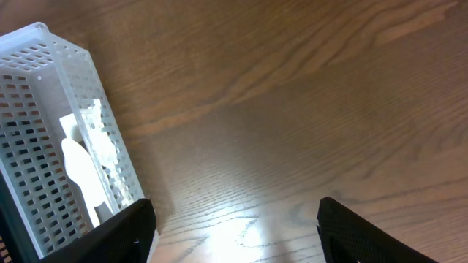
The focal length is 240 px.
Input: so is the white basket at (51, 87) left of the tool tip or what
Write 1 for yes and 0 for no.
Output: 1
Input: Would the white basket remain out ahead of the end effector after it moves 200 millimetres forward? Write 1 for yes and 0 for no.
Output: 1
